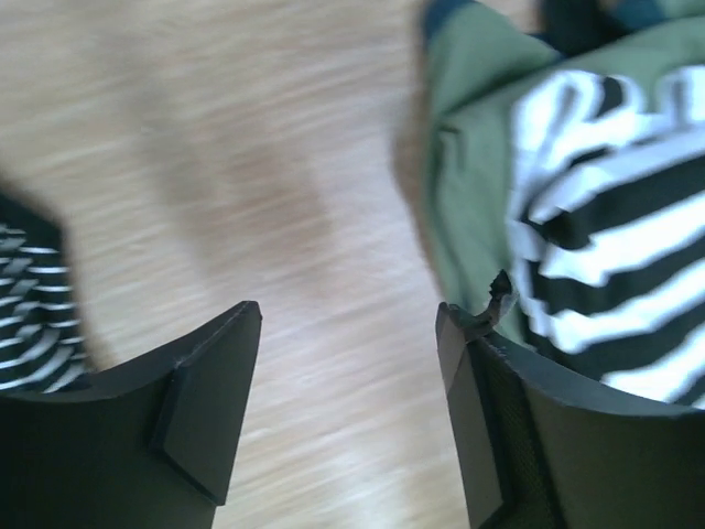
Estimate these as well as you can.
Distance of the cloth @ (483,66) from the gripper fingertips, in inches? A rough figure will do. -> about 5 in
